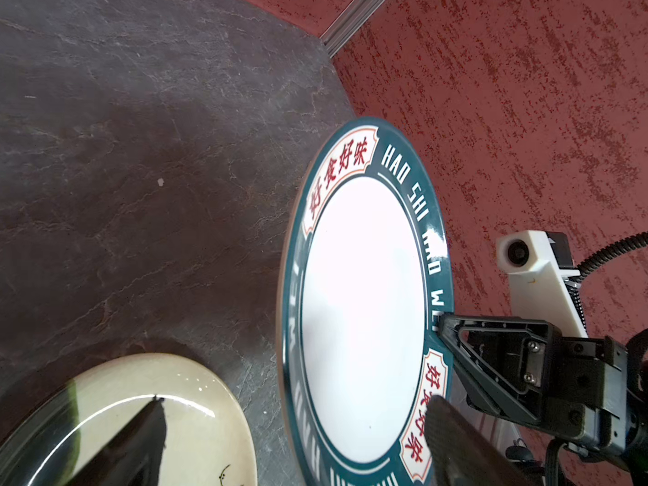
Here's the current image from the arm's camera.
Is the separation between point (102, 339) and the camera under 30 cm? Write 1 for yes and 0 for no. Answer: 1
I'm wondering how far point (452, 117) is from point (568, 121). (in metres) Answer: Point (568, 121) and point (452, 117) sit about 0.170 m from each other.
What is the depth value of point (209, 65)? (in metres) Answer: The camera sees point (209, 65) at a depth of 0.351 m.
